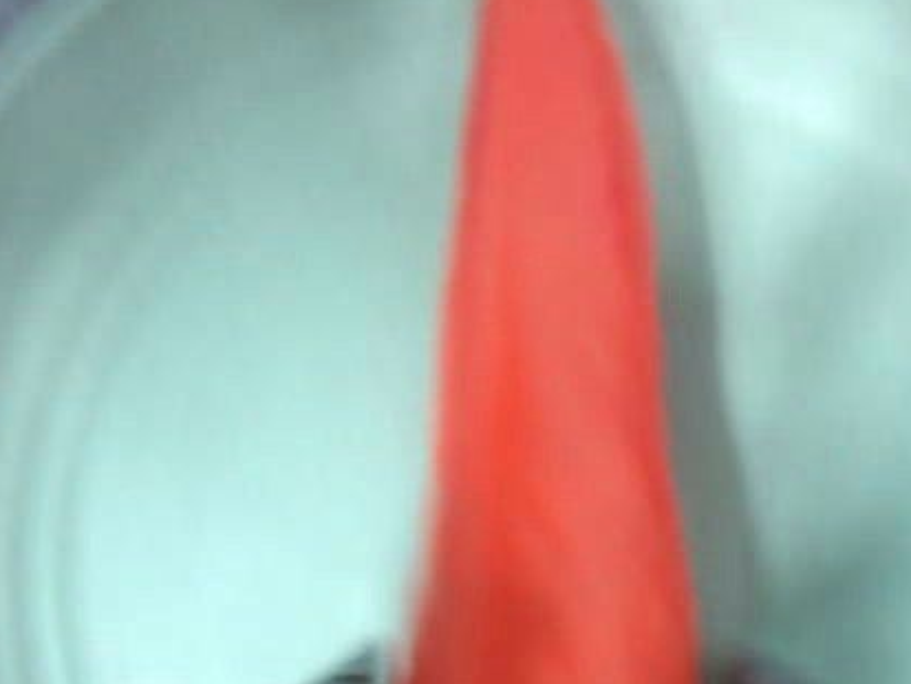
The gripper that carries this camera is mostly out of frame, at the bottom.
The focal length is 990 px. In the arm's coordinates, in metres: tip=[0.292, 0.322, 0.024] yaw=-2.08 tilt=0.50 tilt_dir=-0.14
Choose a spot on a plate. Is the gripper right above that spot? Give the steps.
Plate: pixel (102, 393)
Going straight down, the gripper lands at: (559, 670)
Offset right in the picture ~ -0.079 m
Offset up in the picture ~ 0.041 m
Picture right, in the arm's axes = (cos(yaw), sin(yaw)) = (cos(-2.08), sin(-2.08)) = (-0.487, -0.873)
Picture up, in the arm's axes = (-sin(yaw), cos(yaw)) = (0.873, -0.487)
Move = offset right * picture right + offset up * picture up = -0.079 * (-0.487, -0.873) + 0.041 * (0.873, -0.487) = (0.074, 0.049) m
Target = tip + move = (0.292, 0.322) + (0.074, 0.049) = (0.366, 0.371) m
Distance to move = sqrt(0.074**2 + 0.049**2) = 0.089 m
Lined up (within 0.02 m)? 0.089 >= 0.02, so no
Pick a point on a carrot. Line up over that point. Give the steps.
Carrot: pixel (543, 501)
Going straight down, the gripper lands at: (559, 670)
Offset right in the picture ~ 0.002 m
Offset up in the picture ~ 0.021 m
Picture right, in the arm's axes = (cos(yaw), sin(yaw)) = (cos(-2.08), sin(-2.08)) = (-0.487, -0.873)
Picture up, in the arm's axes = (-sin(yaw), cos(yaw)) = (0.873, -0.487)
Move = offset right * picture right + offset up * picture up = 0.002 * (-0.487, -0.873) + 0.021 * (0.873, -0.487) = (0.017, -0.012) m
Target = tip + move = (0.292, 0.322) + (0.017, -0.012) = (0.309, 0.310) m
Distance to move = sqrt(0.017**2 + (-0.012)**2) = 0.021 m
Already lined up (within 0.02 m)? 0.021 >= 0.02, so no
